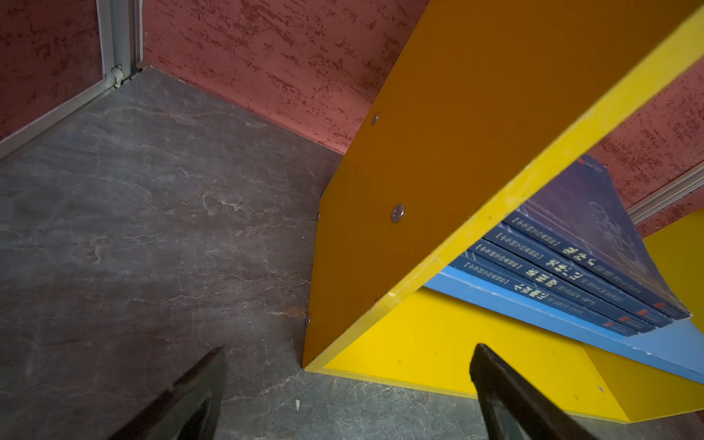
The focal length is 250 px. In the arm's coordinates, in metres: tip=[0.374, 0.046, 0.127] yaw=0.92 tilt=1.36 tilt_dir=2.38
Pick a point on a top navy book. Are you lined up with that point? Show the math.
Top navy book: at (595, 217)
Where the gripper would land if lowered vertically: (263, 432)
Gap right in the image ≈ 0.166 m
Gap up in the image ≈ 0.096 m
Image right, in the arm's axes = (cos(yaw), sin(yaw)) = (cos(0.92), sin(0.92)) = (0.606, 0.796)
Image up, in the arm's axes = (-sin(yaw), cos(yaw)) = (-0.796, 0.606)
Move = gap right · image right + gap up · image up = 0.166 · (0.606, 0.796) + 0.096 · (-0.796, 0.606) = (0.024, 0.190) m
Goal = tip + move = (0.374, 0.046) + (0.024, 0.190) = (0.398, 0.236) m
Length of the move = √(0.024² + 0.190²) = 0.192 m
Lined up (within 0.02 m)? 0.192 ≥ 0.02, so no
